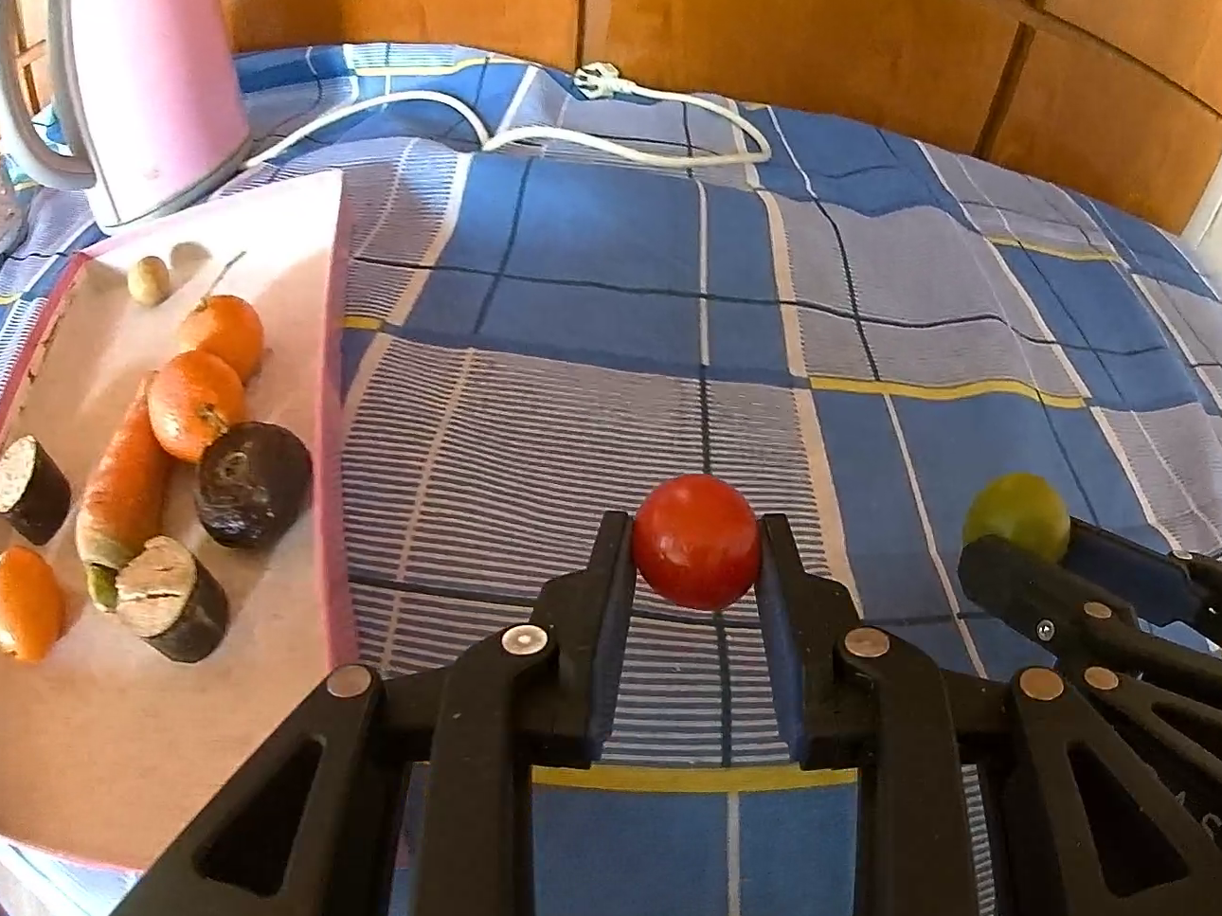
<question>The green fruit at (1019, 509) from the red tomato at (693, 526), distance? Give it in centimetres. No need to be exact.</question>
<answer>9</answer>
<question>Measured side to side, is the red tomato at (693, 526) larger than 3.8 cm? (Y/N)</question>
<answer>N</answer>
